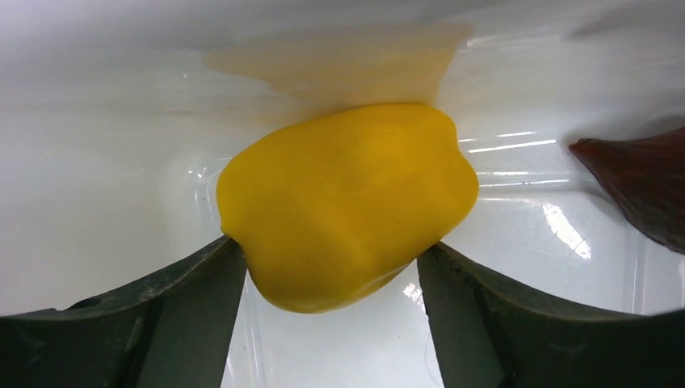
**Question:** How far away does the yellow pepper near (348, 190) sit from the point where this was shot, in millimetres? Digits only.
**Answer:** 123

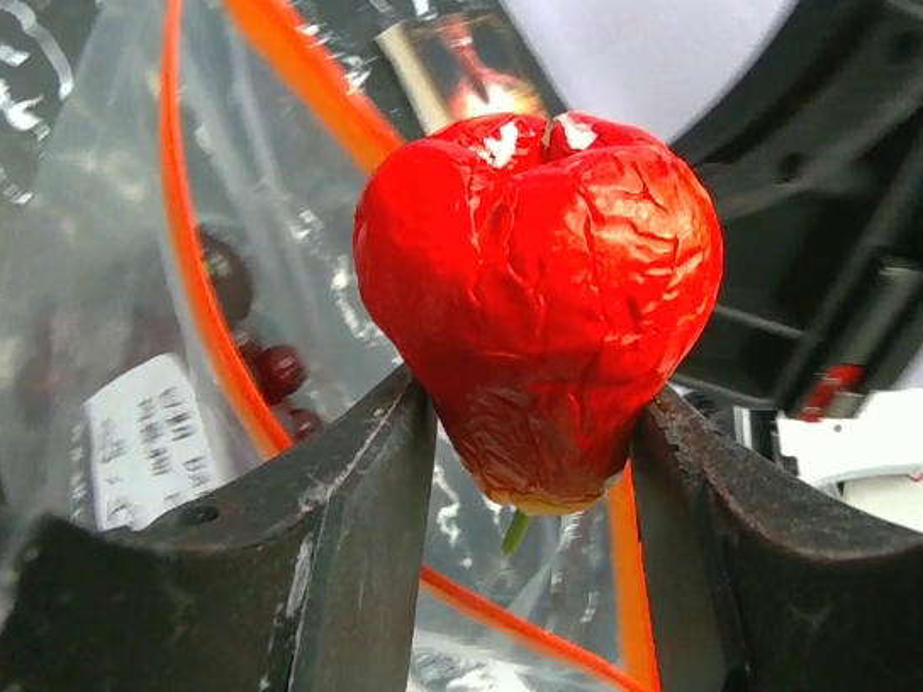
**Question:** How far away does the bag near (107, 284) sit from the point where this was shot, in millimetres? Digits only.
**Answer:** 328

